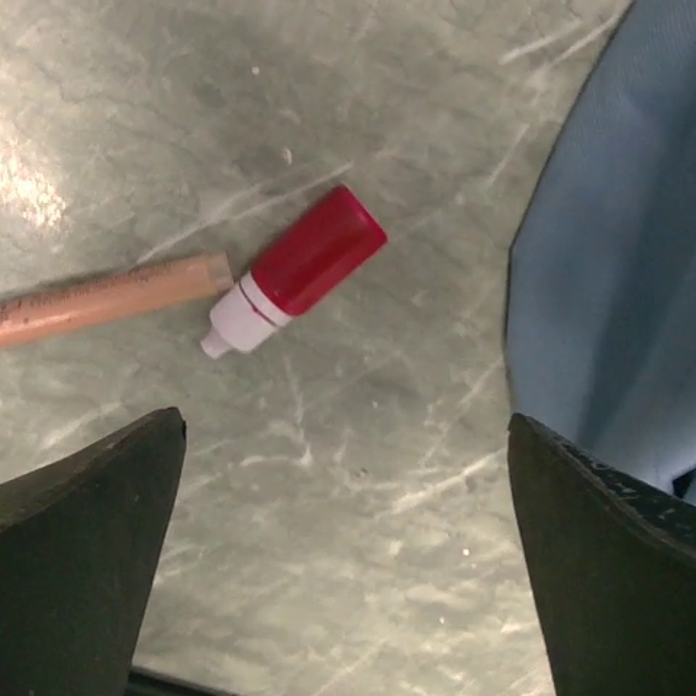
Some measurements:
Would you say the red-capped bottle at pixel [293, 268] is left or right of the gripper? Format: JSON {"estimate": "left"}
how far ahead along the gripper direction is the red-capped bottle at pixel [293, 268]
Measure in centimeters. Round it. Format: JSON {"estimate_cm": 4}
From fingertips to the pen at pixel [3, 319], what's the distance (centimeters)? Round it. Format: JSON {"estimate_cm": 9}
